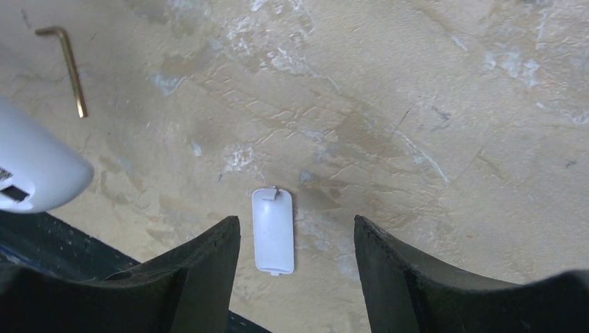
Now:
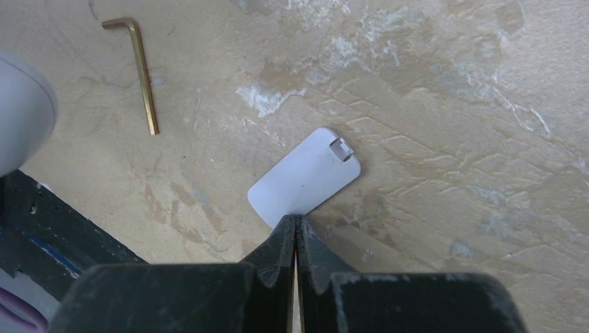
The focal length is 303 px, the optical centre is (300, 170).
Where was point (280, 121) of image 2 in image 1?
[179, 98]
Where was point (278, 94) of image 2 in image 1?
[175, 79]
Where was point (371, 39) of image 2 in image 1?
[231, 38]
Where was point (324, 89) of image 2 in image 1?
[205, 73]
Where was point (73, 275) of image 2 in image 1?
[9, 257]
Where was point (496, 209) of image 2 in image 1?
[321, 144]
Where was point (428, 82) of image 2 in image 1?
[268, 63]
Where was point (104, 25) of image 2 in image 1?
[37, 32]
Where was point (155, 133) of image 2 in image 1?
[84, 116]
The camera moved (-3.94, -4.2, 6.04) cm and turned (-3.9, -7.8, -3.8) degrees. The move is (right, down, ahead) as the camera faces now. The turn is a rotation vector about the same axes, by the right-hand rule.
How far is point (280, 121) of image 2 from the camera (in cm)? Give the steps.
In image 1: (179, 98)
Lens distortion: small
Corrected for the turn = (179, 98) rotated by (3.9, 7.8, 3.8) degrees = (228, 73)
Disparity in x = 228 − 280 = -52 px
Pixels from centre = 228 − 300 = -72 px
Depth = (focal length × move right − pixels from centre × move ahead) ÷ disparity = (303 × (-3.94) − (-72) × 6.04) ÷ (-52) = (-1193.82 − (-434.88)) ÷ (-52) = -758.94 ÷ (-52) = 14.6 cm
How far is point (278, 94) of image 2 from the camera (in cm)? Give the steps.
In image 1: (175, 79)
Lens distortion: small
Corrected for the turn = (175, 79) rotated by (3.9, 7.8, 3.8) degrees = (225, 54)
Disparity in x = 225 − 278 = -53 px
Pixels from centre = 225 − 300 = -75 px
Depth = (focal length × move right − pixels from centre × move ahead) ÷ disparity = (303 × (-3.94) − (-75) × 6.04) ÷ (-53) = (-1193.82 − (-453)) ÷ (-53) = -740.82 ÷ (-53) = 14.0 cm
